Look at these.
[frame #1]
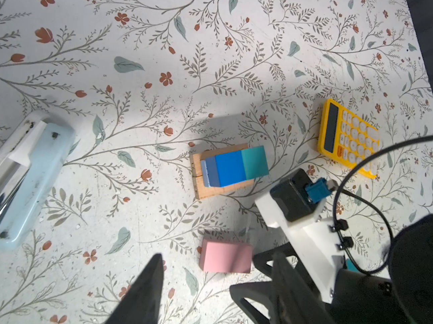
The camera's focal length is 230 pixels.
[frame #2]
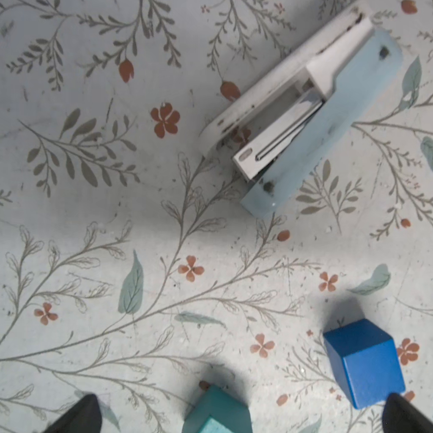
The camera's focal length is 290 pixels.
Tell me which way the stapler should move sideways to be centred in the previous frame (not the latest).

right

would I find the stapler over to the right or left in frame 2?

right

